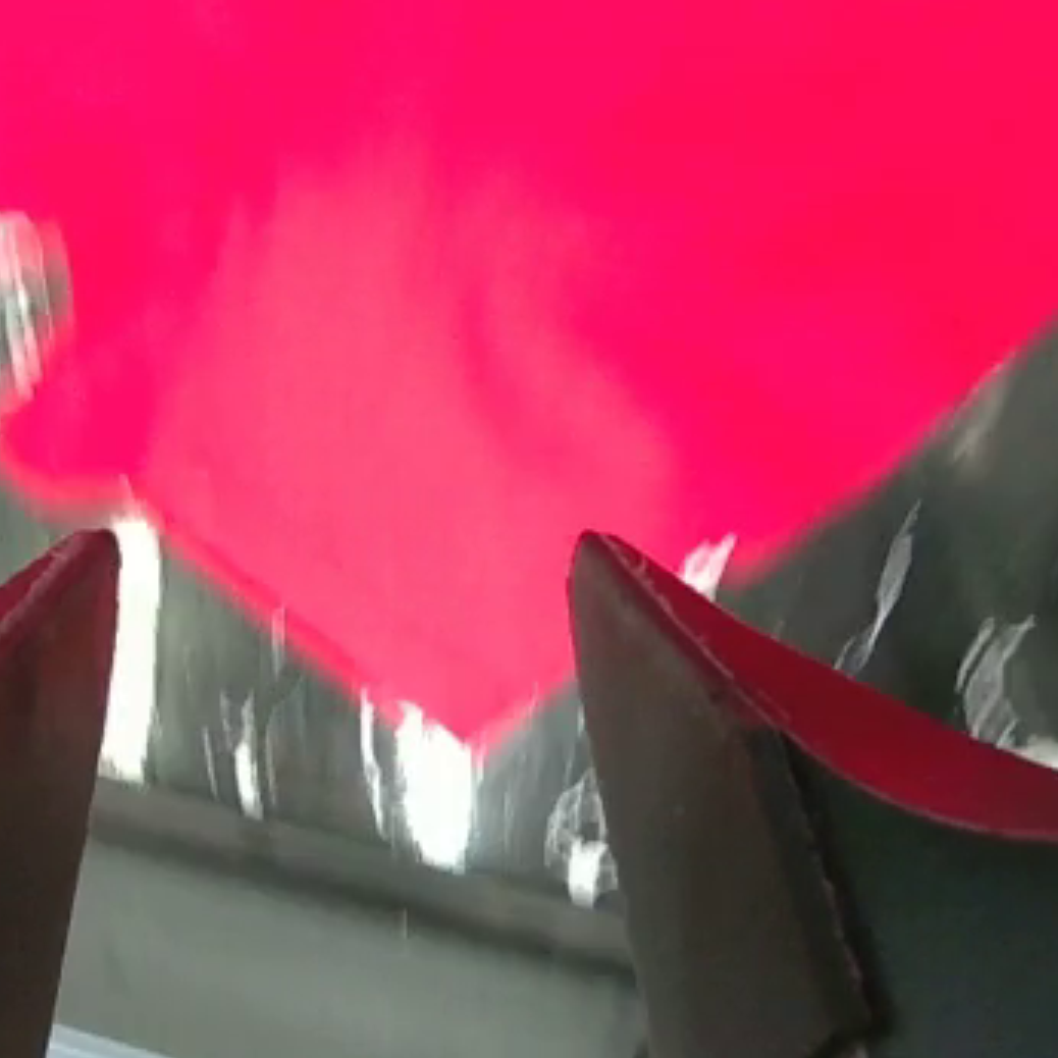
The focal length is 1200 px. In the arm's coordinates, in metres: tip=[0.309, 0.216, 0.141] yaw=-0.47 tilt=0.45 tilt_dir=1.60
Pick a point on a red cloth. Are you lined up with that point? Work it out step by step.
Red cloth: pixel (558, 90)
Going straight down, the gripper lands at: (477, 223)
Error right in the picture ≈ 0.015 m
Error up in the picture ≈ 0.029 m
Picture right, in the arm's axes = (cos(yaw), sin(yaw)) = (cos(-0.47), sin(-0.47)) = (0.892, -0.453)
Picture up, in the arm's axes = (-sin(yaw), cos(yaw)) = (0.453, 0.892)
Move = error right × picture right + error up × picture up = 0.015 × (0.892, -0.453) + 0.029 × (0.453, 0.892) = (0.027, 0.019) m
New position = tip + move = (0.309, 0.216) + (0.027, 0.019) = (0.336, 0.235) m
Distance to move = √(0.027² + 0.019²) = 0.033 m
Lined up (within 0.02 m)? 0.033 ≥ 0.02, so no
